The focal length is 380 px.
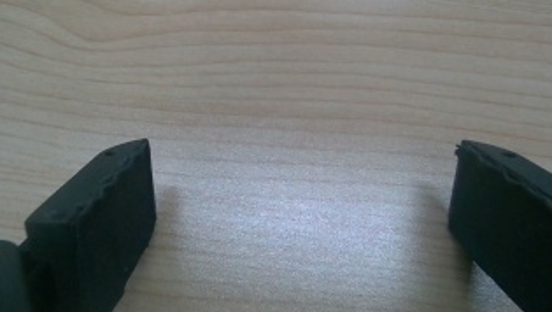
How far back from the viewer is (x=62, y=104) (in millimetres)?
121

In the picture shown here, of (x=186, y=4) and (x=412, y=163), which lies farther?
(x=186, y=4)

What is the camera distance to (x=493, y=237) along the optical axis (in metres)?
0.08

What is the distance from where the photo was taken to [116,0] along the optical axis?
142mm

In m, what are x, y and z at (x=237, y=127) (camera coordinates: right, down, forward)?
(-0.012, -0.009, 0.120)

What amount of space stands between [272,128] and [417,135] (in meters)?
0.05

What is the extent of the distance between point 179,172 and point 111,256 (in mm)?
44

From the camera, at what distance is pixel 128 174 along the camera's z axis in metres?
0.08

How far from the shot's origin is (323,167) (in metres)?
0.12

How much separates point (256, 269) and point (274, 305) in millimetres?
10

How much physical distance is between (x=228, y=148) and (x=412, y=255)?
6.0 centimetres

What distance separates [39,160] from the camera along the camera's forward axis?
11.3 centimetres

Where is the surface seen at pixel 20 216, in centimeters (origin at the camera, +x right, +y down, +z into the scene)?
(-7.1, 1.7, 10.5)

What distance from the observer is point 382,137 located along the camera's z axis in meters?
0.12

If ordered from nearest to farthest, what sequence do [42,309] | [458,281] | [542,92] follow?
[42,309] → [458,281] → [542,92]

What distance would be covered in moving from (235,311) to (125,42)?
0.320ft

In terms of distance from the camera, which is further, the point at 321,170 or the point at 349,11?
the point at 349,11

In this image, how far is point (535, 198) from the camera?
67 millimetres

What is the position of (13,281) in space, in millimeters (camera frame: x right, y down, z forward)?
(-37, 18, 53)

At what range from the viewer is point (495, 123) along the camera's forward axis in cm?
12.3

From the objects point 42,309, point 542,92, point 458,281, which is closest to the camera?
point 42,309

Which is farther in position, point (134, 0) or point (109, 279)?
point (134, 0)
